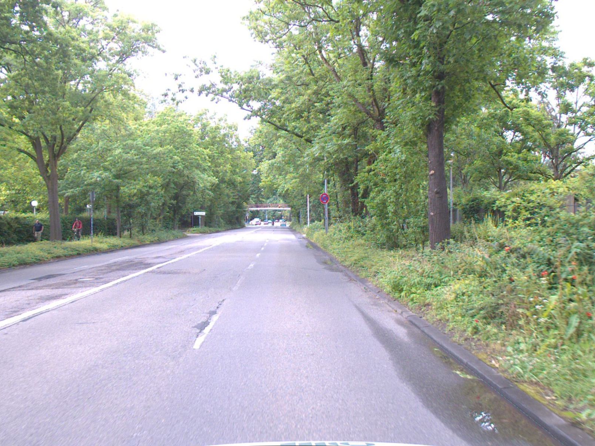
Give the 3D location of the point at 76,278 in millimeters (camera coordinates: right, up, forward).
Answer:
(-6006, -1449, 16267)

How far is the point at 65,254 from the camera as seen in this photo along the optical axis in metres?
28.4

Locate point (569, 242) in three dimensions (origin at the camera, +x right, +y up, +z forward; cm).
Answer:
(316, -21, 698)

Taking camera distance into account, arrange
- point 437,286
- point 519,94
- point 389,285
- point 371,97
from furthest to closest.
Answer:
1. point 519,94
2. point 371,97
3. point 389,285
4. point 437,286

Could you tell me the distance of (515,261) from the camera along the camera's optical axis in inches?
293

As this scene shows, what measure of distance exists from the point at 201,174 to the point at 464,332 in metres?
61.4

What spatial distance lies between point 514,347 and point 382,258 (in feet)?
33.6

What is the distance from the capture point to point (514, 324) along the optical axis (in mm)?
6776

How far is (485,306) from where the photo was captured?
7220 millimetres

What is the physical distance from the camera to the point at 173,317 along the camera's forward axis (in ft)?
31.1

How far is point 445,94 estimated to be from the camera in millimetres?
12061

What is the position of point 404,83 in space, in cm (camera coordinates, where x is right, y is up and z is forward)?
(223, 276, 1248)

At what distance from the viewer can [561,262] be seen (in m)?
6.22

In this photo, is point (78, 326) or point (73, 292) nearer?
point (78, 326)

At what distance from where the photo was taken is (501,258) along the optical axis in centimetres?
749

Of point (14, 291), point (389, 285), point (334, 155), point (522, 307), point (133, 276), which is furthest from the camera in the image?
point (334, 155)

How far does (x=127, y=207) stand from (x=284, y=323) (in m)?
37.8

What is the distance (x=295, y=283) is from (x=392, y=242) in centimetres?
706

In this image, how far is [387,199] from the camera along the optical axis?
709 inches

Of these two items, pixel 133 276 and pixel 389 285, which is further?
pixel 133 276

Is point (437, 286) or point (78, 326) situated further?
point (437, 286)

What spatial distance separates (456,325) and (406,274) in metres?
2.62

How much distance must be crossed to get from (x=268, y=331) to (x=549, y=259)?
3.74 meters
